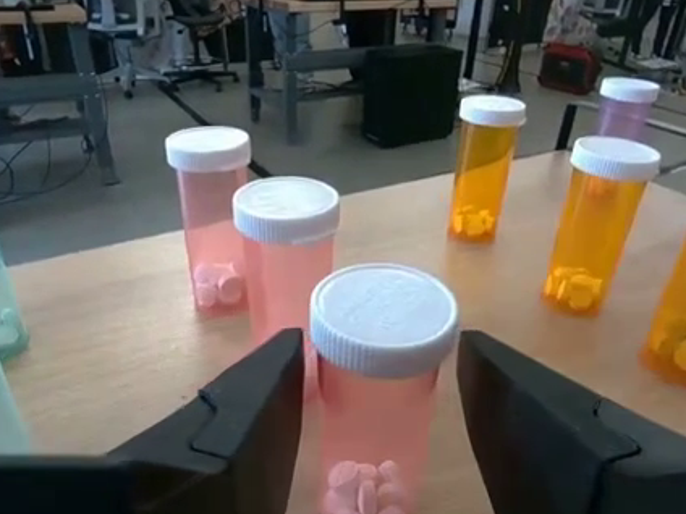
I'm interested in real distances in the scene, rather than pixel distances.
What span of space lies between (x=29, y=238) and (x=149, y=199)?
1.738 ft

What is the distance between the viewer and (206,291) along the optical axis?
18.7 centimetres

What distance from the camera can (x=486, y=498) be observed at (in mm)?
127

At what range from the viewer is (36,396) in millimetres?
152

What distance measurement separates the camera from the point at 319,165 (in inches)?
114.22

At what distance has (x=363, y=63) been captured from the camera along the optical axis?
3.051 meters

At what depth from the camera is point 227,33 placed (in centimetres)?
372.9

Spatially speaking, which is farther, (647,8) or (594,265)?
(647,8)

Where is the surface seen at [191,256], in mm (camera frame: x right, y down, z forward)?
(-53, 0, 185)

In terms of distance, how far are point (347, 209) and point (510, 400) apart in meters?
0.194

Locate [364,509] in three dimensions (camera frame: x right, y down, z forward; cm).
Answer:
(0.5, 5.4, 11.0)

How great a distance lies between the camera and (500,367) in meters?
0.085

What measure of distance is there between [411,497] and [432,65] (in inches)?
129.83

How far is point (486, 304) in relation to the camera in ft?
0.649

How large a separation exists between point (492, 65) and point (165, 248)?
4647mm

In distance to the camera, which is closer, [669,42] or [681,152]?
[681,152]

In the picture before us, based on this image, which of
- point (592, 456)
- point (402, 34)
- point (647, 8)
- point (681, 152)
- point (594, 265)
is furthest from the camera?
point (647, 8)

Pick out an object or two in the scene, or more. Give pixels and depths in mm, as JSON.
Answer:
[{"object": "pink bottle", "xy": [379, 398], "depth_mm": 92}]
